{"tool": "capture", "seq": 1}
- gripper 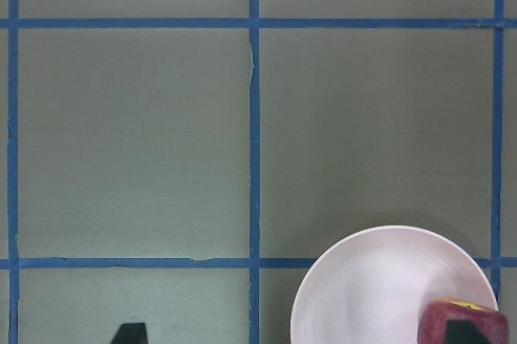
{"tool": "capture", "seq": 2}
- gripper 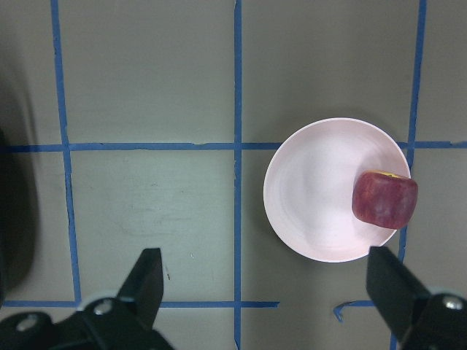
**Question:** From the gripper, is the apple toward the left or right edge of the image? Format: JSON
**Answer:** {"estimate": "right"}

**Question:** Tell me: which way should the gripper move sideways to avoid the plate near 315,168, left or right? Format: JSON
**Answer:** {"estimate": "left"}

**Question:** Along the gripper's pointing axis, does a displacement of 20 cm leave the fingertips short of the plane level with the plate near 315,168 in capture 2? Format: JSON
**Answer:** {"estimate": true}

